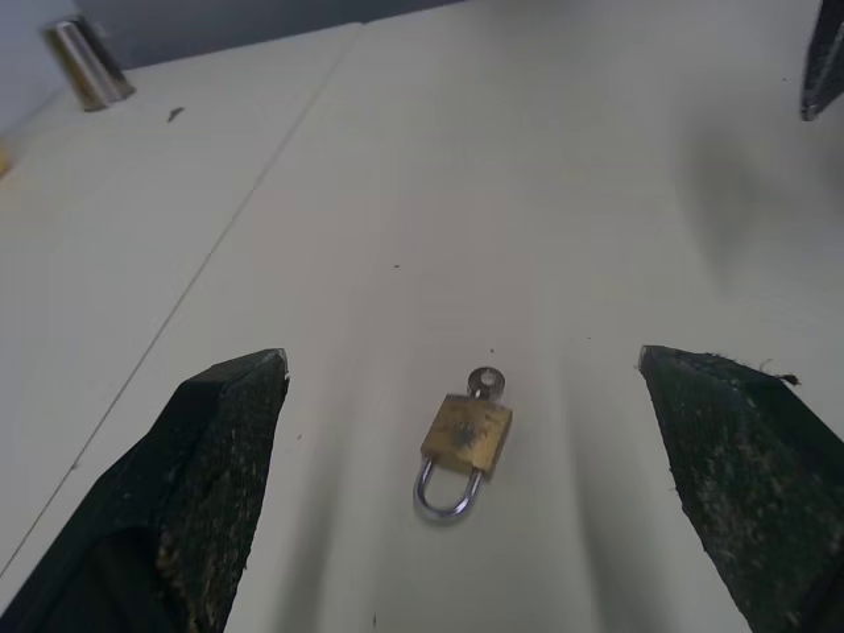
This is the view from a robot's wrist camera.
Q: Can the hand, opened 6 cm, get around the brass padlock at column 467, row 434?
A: Yes
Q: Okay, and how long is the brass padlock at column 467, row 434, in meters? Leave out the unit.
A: 0.057
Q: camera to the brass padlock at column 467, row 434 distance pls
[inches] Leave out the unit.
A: 6.6
